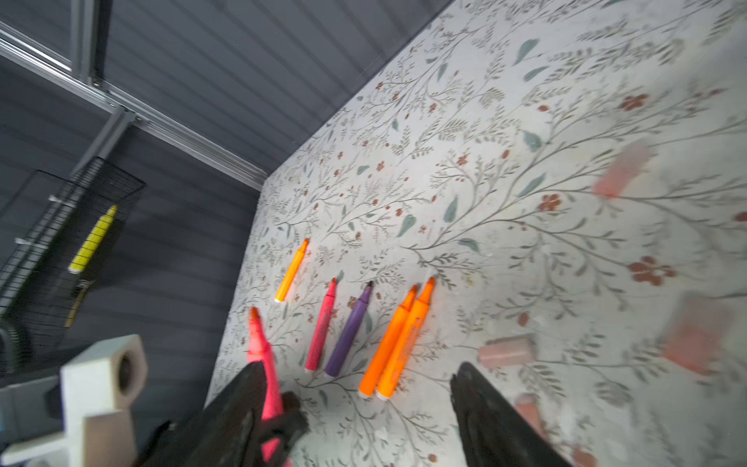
Would packing the pink pen seen at <325, 313> away shrink the tally of items left of the gripper in the camera's view? Answer: yes
If both were identical tools, which would look smaller to this wrist camera, the yellow-orange pen seen at <302, 250> or the orange pen seen at <395, 326>? Answer: the yellow-orange pen
In a depth visualization where nearer surfaces are drawn brighter, which would appear brighter, the purple pen seen at <341, 351> or the yellow-orange pen seen at <302, 250>? Answer: the purple pen
